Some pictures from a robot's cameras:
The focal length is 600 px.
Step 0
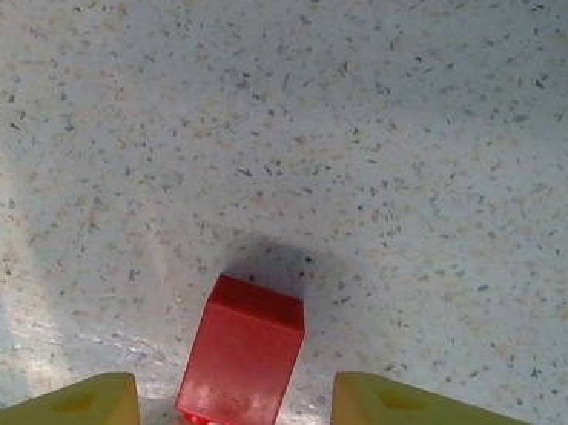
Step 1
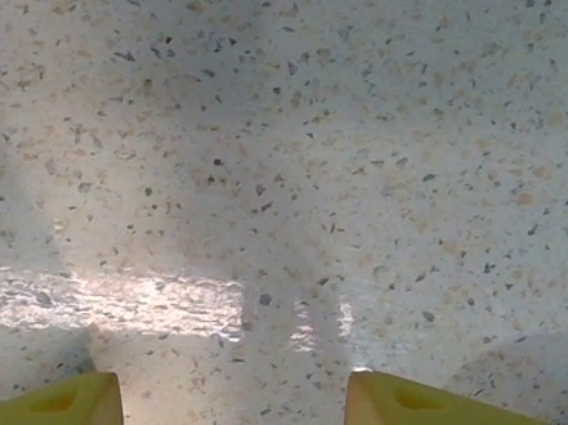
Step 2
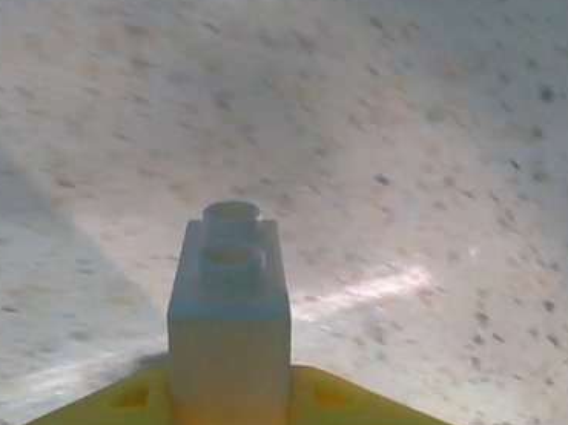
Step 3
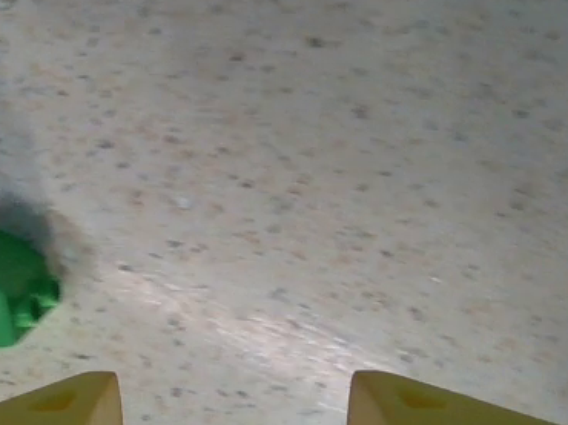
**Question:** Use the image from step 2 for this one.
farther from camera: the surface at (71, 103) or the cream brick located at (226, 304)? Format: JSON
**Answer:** {"answer": "surface at (71, 103)"}

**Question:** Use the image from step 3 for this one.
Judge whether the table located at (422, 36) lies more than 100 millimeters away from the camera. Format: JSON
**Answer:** {"answer": true}

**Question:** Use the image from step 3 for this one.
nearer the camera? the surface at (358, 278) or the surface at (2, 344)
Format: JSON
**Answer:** {"answer": "surface at (2, 344)"}

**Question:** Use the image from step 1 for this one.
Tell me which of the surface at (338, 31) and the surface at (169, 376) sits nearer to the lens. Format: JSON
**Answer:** {"answer": "surface at (338, 31)"}

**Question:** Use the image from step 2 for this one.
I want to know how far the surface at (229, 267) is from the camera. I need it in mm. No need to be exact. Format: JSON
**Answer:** {"answer_mm": 80}

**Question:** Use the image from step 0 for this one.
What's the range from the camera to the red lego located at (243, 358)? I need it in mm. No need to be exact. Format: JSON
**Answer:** {"answer_mm": 187}

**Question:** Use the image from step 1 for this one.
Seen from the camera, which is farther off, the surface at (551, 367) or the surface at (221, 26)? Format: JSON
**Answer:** {"answer": "surface at (551, 367)"}

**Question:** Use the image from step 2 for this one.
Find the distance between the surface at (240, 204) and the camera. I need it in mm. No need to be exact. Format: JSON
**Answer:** {"answer_mm": 101}

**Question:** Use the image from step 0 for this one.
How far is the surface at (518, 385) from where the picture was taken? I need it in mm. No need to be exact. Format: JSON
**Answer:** {"answer_mm": 221}

